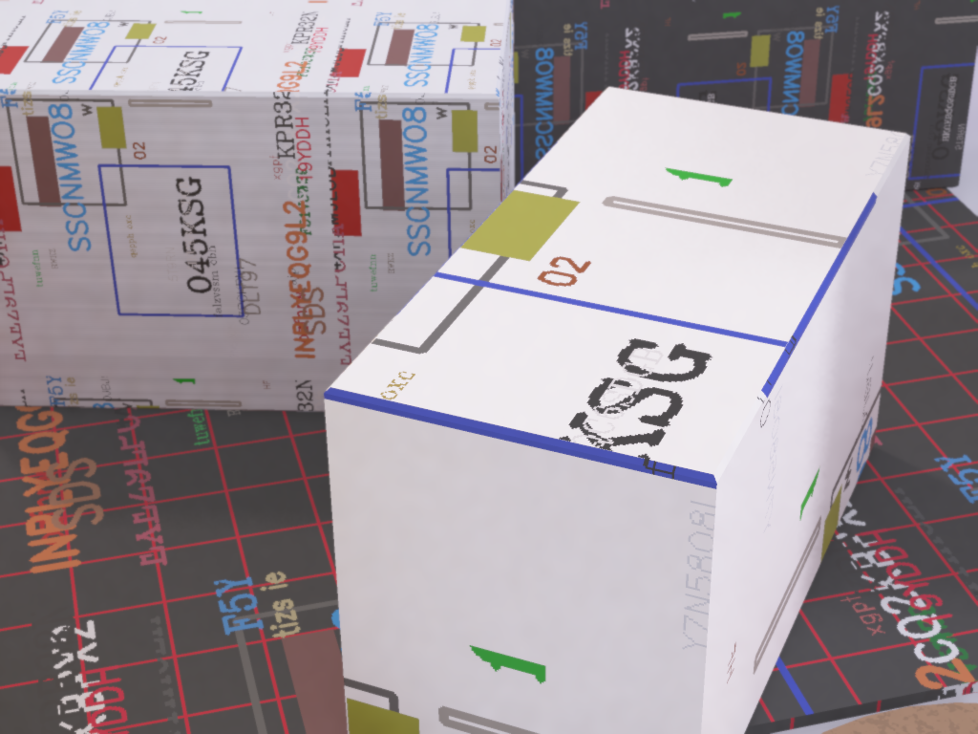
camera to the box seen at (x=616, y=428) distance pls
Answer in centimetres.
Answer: 26.8 cm.
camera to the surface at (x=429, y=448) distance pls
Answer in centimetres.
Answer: 27.6 cm.
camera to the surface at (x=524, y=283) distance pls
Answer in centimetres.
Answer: 30.5 cm.
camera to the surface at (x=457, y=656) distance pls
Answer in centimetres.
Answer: 29.5 cm.
